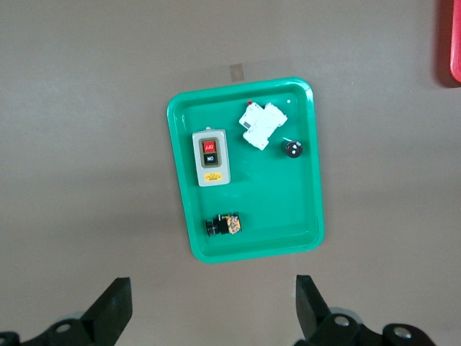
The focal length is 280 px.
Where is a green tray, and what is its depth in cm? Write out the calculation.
Pixel: (272, 190)
Opposite edges: (237, 85), (260, 256)
Size in the image = sqrt((260 - 237)^2 + (256 - 85)^2) = 173 px
True size: about 33.1 cm
Depth = focal length * true size / size in the image = 280 * 33.1 / 173 = 53.6 cm
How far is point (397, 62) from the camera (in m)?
0.506
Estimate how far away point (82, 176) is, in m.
0.553
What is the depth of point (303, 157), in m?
0.536
